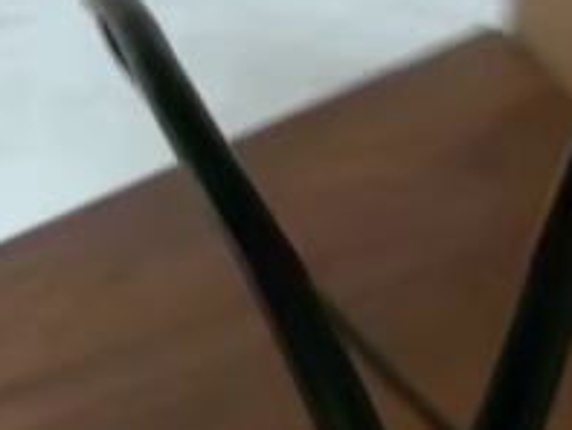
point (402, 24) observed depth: 57.2 cm
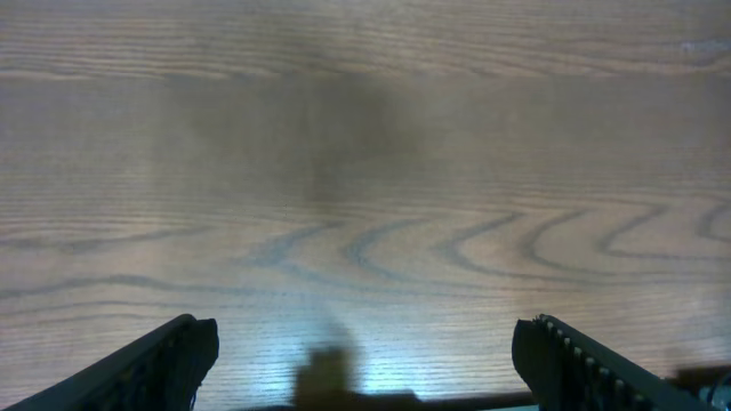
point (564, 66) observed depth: 48.8 cm
